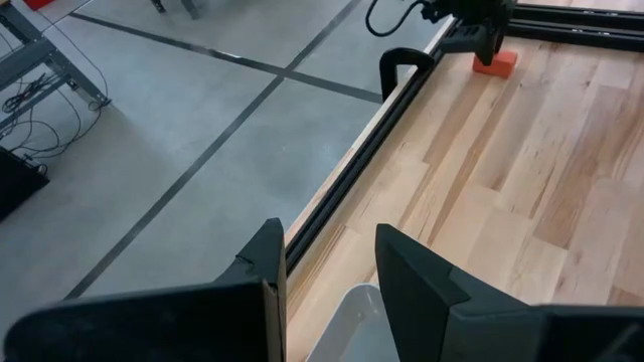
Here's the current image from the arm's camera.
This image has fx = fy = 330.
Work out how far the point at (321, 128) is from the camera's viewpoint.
1.84 m
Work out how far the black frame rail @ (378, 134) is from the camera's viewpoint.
0.53 m
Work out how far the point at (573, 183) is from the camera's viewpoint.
0.42 m
